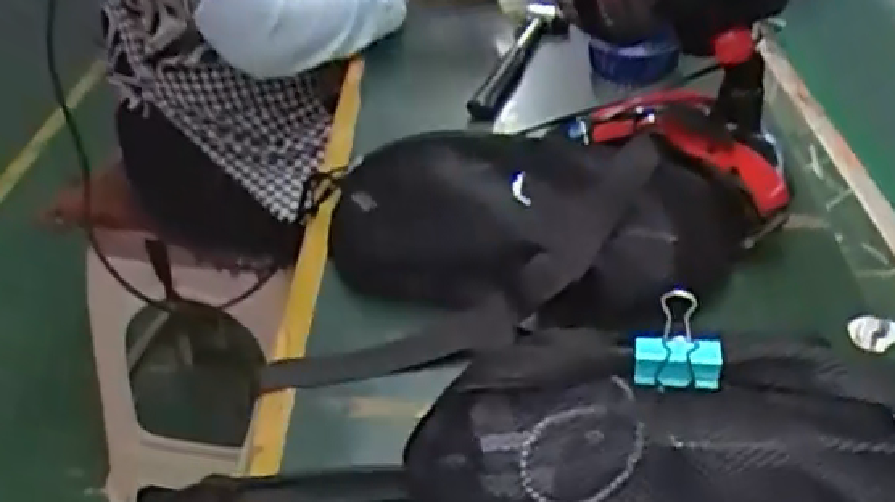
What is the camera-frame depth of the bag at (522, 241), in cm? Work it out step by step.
Opposite edges: (263, 391), (761, 95)
True span parallel to the image plane ≈ 40.3 cm
Span in pixels = √((761 - 263)² + (391 - 95)²) = 579 px
Focal length ≈ 940 px
Depth = focal length · true span / span in pixels = 940 · 40.3 / 579 = 65.4 cm
